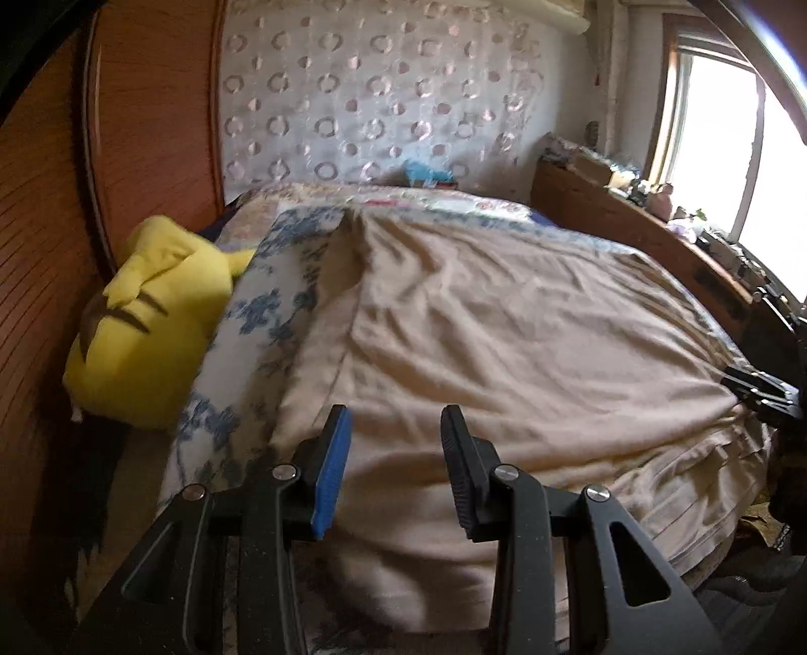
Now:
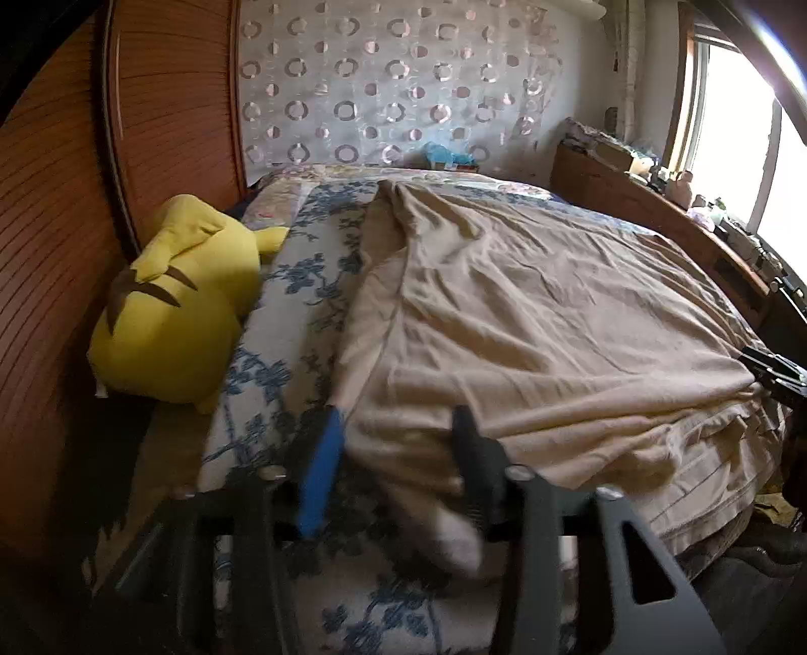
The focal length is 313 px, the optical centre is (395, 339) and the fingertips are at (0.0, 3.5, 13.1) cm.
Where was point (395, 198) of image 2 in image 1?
[356, 229]
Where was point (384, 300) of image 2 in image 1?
[333, 343]
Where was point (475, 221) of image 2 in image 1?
[437, 252]
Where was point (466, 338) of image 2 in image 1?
[417, 384]
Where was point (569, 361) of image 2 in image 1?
[529, 404]
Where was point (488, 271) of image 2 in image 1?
[446, 307]
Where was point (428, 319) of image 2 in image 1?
[377, 364]
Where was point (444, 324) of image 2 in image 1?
[393, 369]
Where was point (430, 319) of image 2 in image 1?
[379, 363]
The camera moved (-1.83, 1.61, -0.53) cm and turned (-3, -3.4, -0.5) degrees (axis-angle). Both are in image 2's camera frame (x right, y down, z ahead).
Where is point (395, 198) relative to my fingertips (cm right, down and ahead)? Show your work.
Same point in image 1: (356, 229)
Lens distortion: too large to triangulate
Depth ≈ 27.6 cm
Right of the camera ≈ 0.0 cm
Down from the camera ≈ -13.4 cm
Offset = (right, down, depth) − fingertips = (0.0, -13.4, 27.6) − (0.0, 3.5, 13.1) = (0.0, -16.9, 14.5) cm
Between the fingers? no
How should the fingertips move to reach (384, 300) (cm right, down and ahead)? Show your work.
Same point in image 1: (333, 343)
Lens distortion: small
Corrected for the turn = (333, 343) rotated by (3, 3.4, 0.5) degrees = (352, 326)
Parallax in x = 352 − 384 = -32 px
Pixels from centre = 352 − 395 = -43 px
Depth = (focal length × move right − pixels from centre × move ahead) ÷ parallax = (313 × (-1.83) − (-43) × (-0.53)) ÷ (-32) = (-572.79 − 22.79) ÷ (-32) = -595.58 ÷ (-32) = 18.6 cm
Right of the camera = (x − centre x) × depth ÷ focal length = (384 − 395) × 18.6 ÷ 313 = -0.7 cm
Down from the camera = (y − centre y) × depth ÷ focal length = (300 − 339) × 18.6 ÷ 313 = -2.3 cm
Offset = (right, down, depth) − fingertips = (-0.7, -2.3, 18.6) − (0.0, 3.5, 13.1) = (-0.7, -5.8, 5.5) cm
Between the fingers? no
